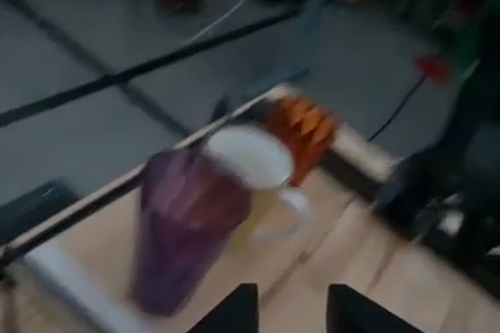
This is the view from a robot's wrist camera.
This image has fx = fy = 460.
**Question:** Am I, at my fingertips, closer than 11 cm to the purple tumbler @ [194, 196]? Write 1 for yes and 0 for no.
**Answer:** 0

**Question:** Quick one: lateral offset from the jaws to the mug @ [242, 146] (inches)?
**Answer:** 1.0 in to the left.

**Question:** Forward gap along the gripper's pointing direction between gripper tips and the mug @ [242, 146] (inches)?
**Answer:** 14.9 in.

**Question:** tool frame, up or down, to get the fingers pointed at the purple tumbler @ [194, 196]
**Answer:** Down.

